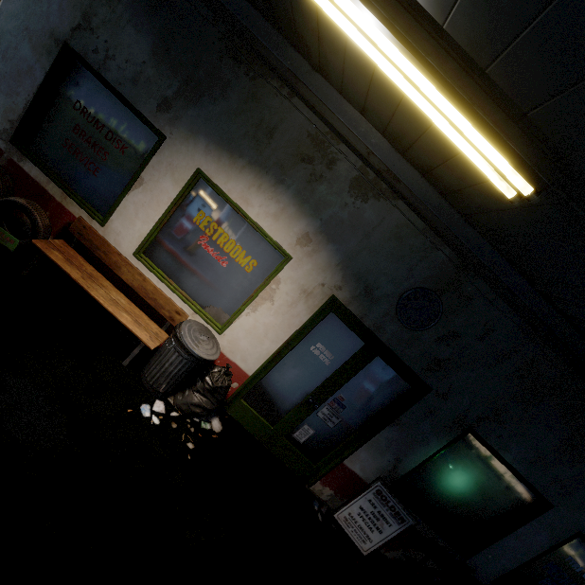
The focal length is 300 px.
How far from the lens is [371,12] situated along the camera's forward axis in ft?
5.96

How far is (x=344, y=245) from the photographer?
13.2 ft

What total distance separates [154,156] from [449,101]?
362 cm

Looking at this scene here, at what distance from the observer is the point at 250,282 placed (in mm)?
4327

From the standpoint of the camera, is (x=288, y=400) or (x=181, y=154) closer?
(x=181, y=154)

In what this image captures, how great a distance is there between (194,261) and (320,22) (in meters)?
3.04

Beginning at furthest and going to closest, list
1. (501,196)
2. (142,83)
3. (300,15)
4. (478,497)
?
(478,497) → (142,83) → (300,15) → (501,196)

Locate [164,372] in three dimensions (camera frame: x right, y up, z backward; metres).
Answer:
(-1.68, -1.05, -3.92)

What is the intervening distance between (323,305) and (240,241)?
1.45 metres

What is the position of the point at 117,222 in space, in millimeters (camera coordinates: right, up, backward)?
(-2505, 992, -4326)

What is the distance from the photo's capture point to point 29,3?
12.8 feet

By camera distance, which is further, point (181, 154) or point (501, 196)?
point (181, 154)

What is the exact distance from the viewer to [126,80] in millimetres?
3937

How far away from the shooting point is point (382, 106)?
295cm

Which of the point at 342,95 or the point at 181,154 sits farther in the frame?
the point at 181,154

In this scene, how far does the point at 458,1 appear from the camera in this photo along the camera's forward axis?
1482 mm

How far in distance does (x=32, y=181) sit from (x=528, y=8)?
5.65 metres

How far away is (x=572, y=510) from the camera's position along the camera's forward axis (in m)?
4.39

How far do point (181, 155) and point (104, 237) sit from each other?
1.65 meters

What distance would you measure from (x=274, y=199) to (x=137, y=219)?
199 cm

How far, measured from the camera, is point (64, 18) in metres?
3.88

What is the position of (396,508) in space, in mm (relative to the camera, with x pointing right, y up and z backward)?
(1459, -3052, -4243)

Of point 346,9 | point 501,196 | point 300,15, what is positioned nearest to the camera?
point 346,9
